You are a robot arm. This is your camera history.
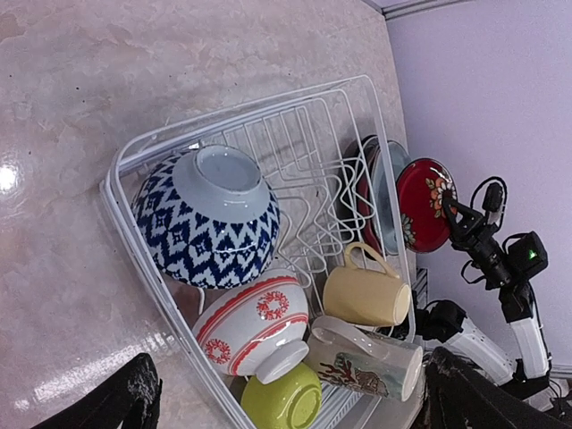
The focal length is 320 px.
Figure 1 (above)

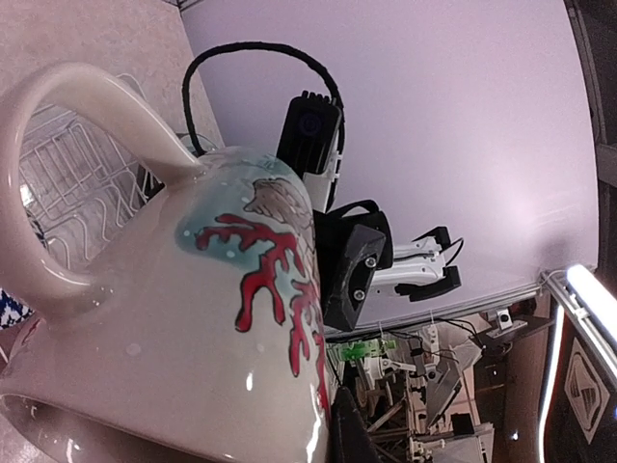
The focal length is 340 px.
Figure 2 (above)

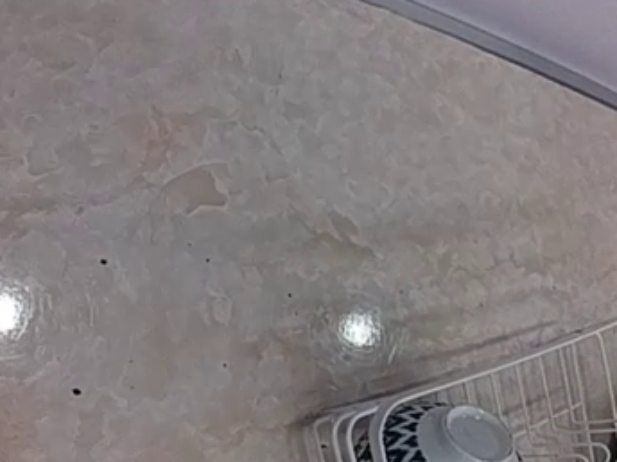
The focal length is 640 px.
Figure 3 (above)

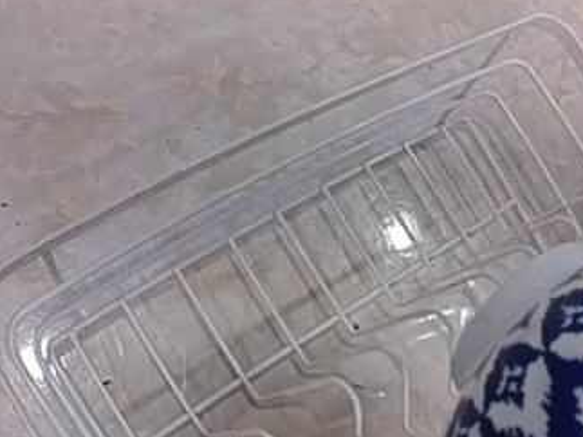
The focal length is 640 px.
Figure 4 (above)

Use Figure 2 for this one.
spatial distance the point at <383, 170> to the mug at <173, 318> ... 77.5 centimetres
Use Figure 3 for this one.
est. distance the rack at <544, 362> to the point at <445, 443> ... 24.0 centimetres
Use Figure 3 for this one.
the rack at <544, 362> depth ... 53.5 centimetres
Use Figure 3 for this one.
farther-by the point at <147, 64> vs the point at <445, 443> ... 7.0 centimetres
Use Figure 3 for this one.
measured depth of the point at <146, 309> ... 37.5 centimetres
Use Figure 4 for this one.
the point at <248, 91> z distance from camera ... 36.8 centimetres
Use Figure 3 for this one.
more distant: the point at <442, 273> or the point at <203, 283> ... the point at <442, 273>
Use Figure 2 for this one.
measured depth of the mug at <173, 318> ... 7.1 centimetres
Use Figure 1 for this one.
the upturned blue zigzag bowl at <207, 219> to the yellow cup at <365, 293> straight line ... 27.0 centimetres
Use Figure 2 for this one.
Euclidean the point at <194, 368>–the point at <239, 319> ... 1.6 centimetres
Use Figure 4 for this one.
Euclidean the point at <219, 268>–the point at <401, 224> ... 11.1 centimetres
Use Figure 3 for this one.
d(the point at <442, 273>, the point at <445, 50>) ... 20.8 centimetres
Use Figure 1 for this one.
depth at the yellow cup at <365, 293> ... 38.8 centimetres
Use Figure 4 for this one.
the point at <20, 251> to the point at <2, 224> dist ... 1.8 centimetres
